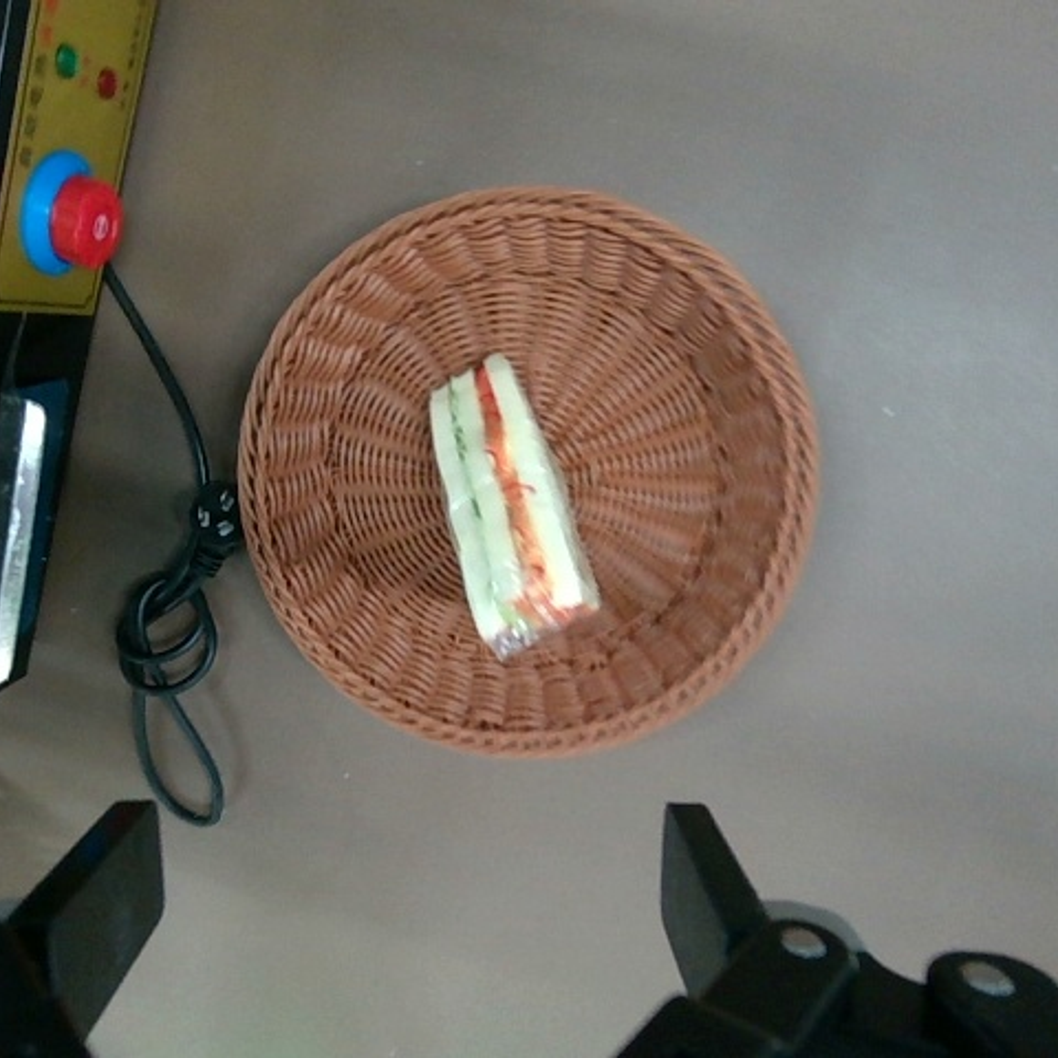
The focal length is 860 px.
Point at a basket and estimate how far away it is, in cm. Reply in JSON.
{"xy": [325, 397], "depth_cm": 46.4}
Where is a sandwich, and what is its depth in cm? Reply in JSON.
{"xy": [512, 514], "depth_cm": 39.3}
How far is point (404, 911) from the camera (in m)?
0.562
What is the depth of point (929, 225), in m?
0.439
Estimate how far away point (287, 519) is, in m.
0.462
